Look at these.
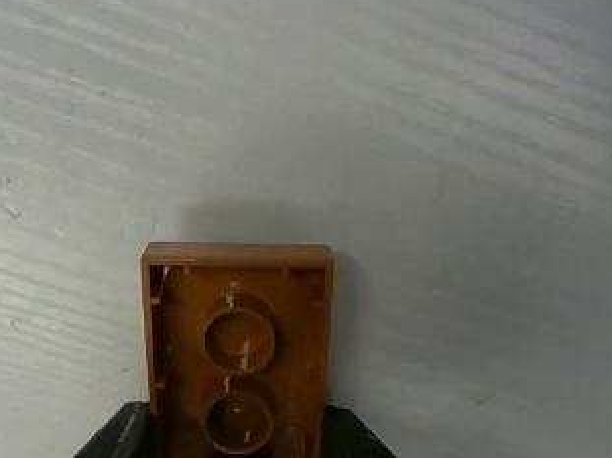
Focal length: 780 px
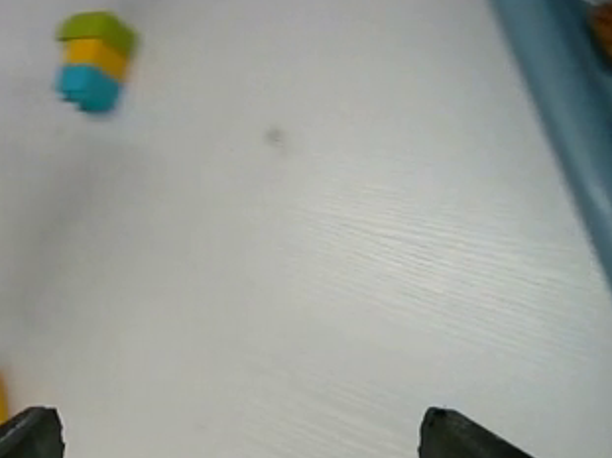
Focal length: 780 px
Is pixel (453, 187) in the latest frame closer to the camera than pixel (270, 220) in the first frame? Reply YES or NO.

NO

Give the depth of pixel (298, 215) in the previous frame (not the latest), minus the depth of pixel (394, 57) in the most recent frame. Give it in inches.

-12.2 inches

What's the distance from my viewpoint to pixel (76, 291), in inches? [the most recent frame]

20.1 inches

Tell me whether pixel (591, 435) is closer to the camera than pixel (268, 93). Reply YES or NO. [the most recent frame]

YES

